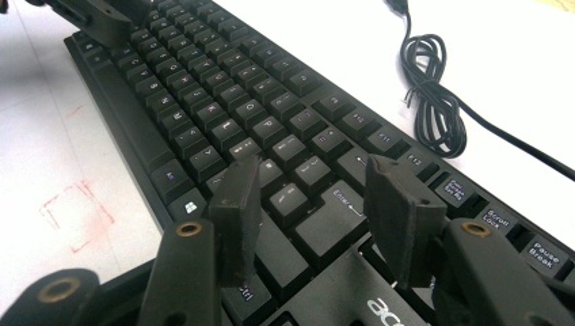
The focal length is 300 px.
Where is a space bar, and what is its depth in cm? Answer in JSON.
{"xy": [151, 147], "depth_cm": 16.5}
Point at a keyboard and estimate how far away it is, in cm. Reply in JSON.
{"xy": [210, 99], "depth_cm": 18.4}
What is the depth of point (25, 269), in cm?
14.6
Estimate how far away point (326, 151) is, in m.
0.149
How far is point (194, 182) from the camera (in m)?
0.153
